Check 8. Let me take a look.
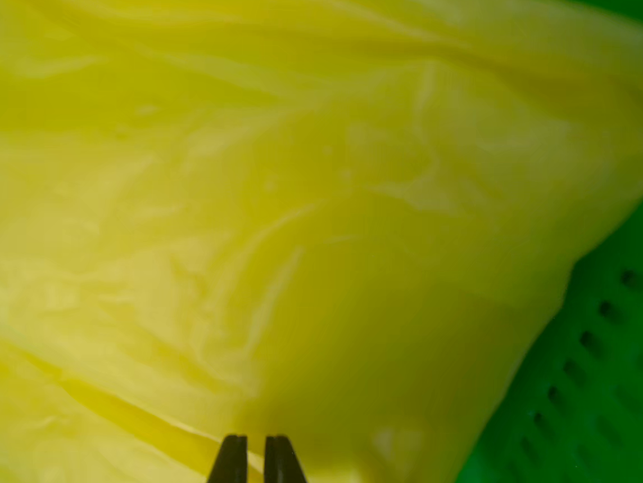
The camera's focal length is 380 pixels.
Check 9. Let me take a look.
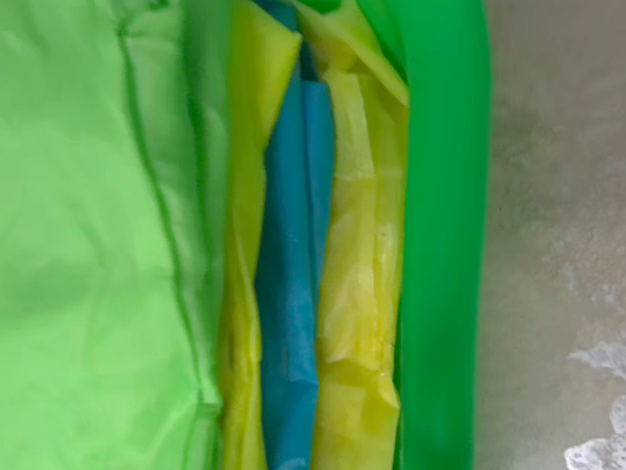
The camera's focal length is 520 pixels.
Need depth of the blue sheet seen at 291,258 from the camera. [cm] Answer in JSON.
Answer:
{"value_cm": 17.8}
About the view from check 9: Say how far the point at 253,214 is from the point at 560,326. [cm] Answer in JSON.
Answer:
{"value_cm": 11.6}
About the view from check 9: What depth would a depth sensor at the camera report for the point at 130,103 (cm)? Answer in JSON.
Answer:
{"value_cm": 13.4}
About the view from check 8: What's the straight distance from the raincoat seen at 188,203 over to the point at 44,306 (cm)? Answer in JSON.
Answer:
{"value_cm": 4.8}
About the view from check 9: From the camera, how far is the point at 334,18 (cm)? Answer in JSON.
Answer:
{"value_cm": 16.7}
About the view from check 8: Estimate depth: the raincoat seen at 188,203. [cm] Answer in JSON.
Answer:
{"value_cm": 8.6}
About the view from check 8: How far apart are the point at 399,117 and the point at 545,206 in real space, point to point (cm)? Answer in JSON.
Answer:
{"value_cm": 3.6}
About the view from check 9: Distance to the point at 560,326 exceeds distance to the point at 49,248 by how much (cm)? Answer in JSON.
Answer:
{"value_cm": 3.2}
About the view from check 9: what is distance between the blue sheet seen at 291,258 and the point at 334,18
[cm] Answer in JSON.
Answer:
{"value_cm": 7.1}
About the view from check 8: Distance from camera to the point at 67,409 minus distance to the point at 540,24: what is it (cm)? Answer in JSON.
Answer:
{"value_cm": 2.4}
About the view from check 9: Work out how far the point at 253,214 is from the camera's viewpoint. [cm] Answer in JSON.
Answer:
{"value_cm": 16.0}
